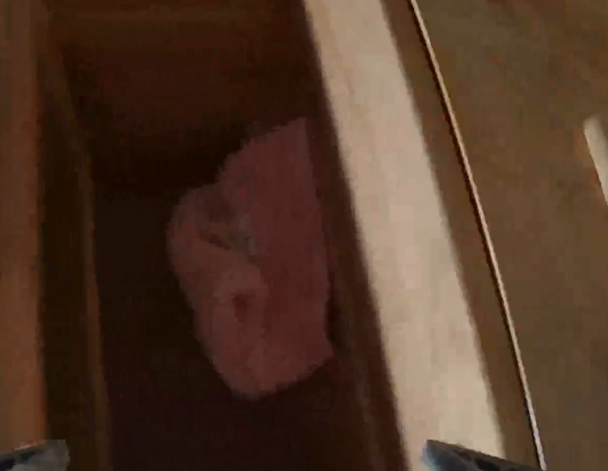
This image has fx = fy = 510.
Estimate the distance between the camera and the spot at pixel [508, 149]. 22.2cm
Please report the distance between the lens and the spot at pixel [384, 15]. 23.9cm
Depth estimate for the spot at pixel [447, 360], please. 20.7cm
What's the as-the-crow-flies distance from the spot at pixel [447, 360] to the spot at pixel [384, 15]? 15.5cm
How far off is the spot at pixel [471, 87] from the spot at pixel [528, 134]? 3.2cm
